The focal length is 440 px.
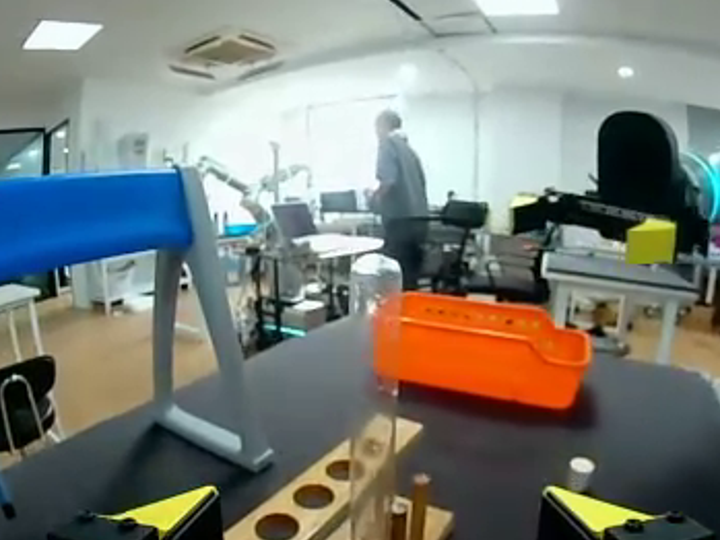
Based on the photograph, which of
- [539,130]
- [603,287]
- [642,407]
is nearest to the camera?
[642,407]

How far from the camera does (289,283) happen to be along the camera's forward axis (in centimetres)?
316.4

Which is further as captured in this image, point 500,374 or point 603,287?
point 603,287

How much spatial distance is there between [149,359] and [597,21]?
4300 millimetres

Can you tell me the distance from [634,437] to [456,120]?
5.409 meters

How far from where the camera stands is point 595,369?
596 mm

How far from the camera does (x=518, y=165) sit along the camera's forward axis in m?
4.981

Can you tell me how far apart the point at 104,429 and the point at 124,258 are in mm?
4399

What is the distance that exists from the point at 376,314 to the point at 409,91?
18.991 ft

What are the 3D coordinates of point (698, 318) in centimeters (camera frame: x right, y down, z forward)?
(355.2, 36.9, 360.4)

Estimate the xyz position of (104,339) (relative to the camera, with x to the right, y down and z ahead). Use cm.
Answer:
(-215.0, 50.3, 319.9)

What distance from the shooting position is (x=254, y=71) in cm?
457.6

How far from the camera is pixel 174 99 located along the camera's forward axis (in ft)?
15.695

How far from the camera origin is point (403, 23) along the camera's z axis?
3.436m

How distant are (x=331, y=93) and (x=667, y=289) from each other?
5.117 meters

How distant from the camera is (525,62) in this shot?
3.917 metres

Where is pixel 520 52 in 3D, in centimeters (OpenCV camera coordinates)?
(148.6, -214.6, 364.8)

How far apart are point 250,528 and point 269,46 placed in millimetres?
4501

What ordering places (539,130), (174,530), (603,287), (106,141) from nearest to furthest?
(174,530) < (603,287) < (106,141) < (539,130)

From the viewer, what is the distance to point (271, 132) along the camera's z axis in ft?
20.069

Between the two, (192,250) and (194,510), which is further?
(192,250)

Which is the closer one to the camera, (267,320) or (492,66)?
(267,320)

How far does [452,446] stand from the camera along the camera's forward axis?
15.92 inches
